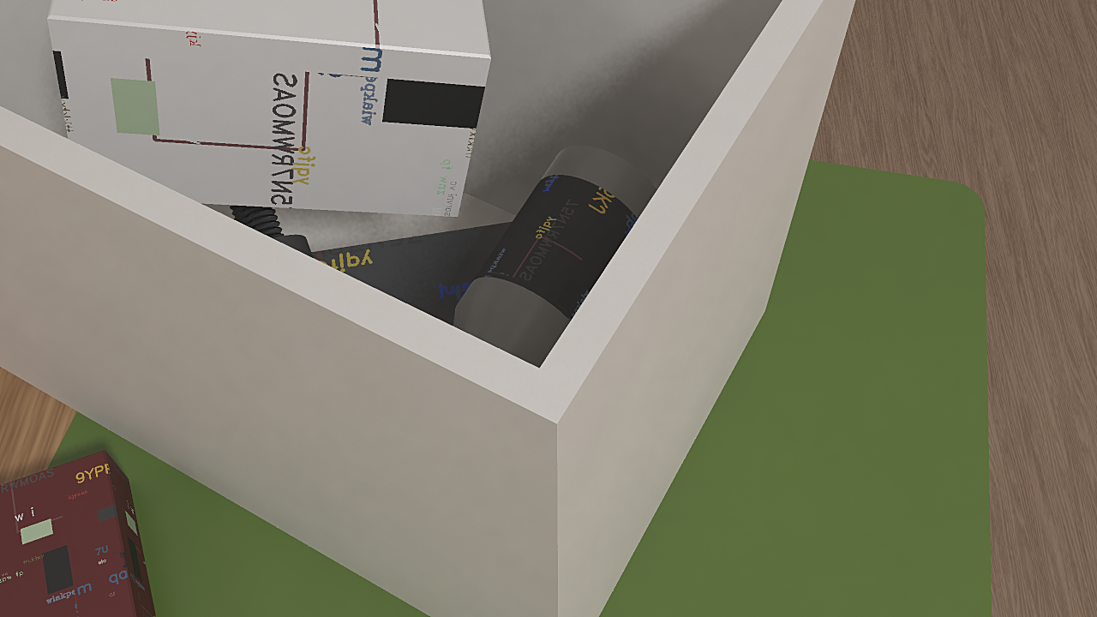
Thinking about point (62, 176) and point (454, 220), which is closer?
point (62, 176)

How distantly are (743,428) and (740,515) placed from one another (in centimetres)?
4.1

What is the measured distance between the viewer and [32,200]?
0.287m

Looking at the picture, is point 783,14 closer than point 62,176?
No

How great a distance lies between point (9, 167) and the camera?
0.907ft

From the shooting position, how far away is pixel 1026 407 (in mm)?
1495

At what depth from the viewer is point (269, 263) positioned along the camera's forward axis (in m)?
0.246

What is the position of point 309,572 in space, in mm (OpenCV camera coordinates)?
(-97, 107, 432)

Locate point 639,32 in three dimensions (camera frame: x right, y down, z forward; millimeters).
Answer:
(34, -102, 394)

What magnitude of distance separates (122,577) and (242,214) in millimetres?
144

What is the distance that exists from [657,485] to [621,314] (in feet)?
0.628

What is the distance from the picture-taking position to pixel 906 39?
1911 millimetres

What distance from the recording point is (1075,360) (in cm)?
153.7

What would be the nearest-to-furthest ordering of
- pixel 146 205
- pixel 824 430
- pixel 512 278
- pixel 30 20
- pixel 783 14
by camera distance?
pixel 146 205
pixel 783 14
pixel 512 278
pixel 30 20
pixel 824 430

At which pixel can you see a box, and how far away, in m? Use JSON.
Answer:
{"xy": [279, 97], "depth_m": 0.339}

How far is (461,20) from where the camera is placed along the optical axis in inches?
13.64

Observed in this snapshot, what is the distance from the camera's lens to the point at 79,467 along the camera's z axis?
42.6cm

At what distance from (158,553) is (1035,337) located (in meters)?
1.426
